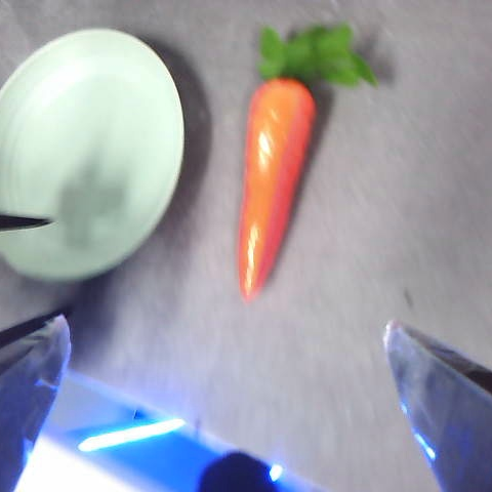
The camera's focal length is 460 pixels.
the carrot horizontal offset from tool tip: 0.026m right.
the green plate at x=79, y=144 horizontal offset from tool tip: 0.127m left.
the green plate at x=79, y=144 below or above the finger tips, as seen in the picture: Above.
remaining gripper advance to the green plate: 0.282m.
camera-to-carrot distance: 0.294m.
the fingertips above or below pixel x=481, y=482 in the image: Above.
